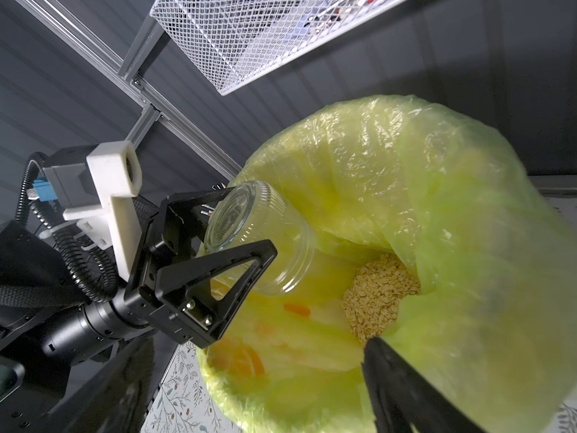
Along the viewing direction, how far away is the held jar at <262, 232>? (in mm) Number only. 168
Along the viewing direction, how far away is the oatmeal at <377, 292>? (in mm) Number only. 345
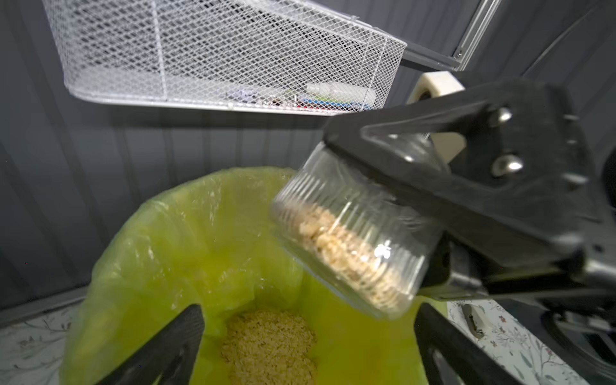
Along the viewing direction, how far away is the surface at <553, 63>? (in mm) Number only. 469
Along the viewing direction, how far away is the surface at <303, 312>? (in mm) Number only. 340
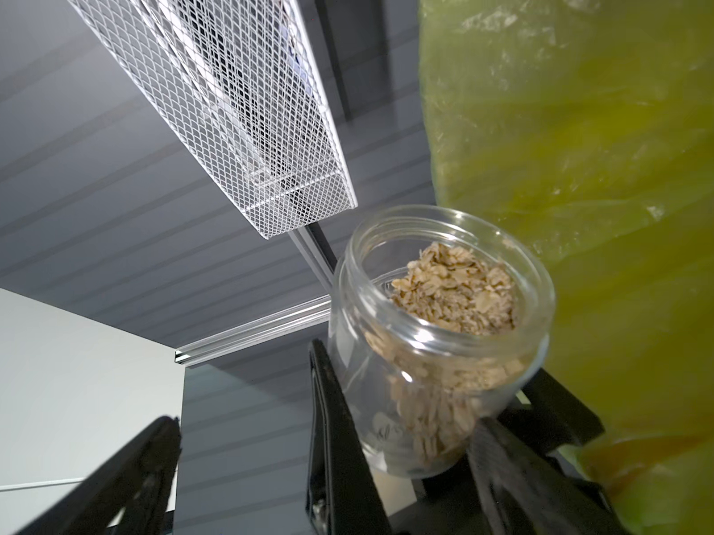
Along the viewing direction, how far away is the oatmeal at <454, 286>? (in mm) Number only. 118
Along the viewing direction, how far away is the open jar at <435, 352>? (in mm) Number only. 93
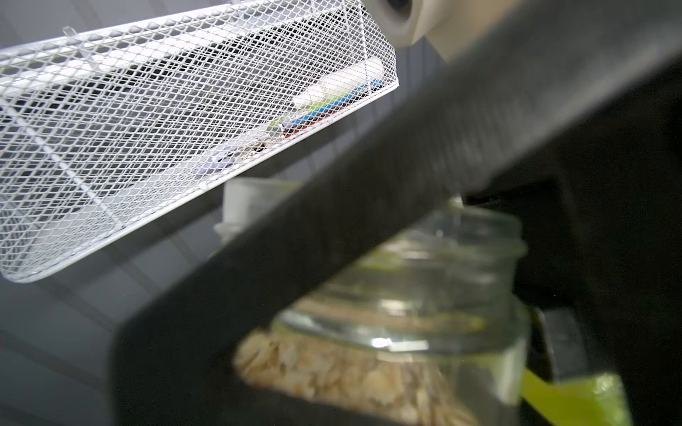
Along the viewing direction, how far away is the surface at <95, 264>? (in mm) Number only. 272
Along the viewing direction, how far away is the surface at <137, 286>? (in mm) Number only. 308
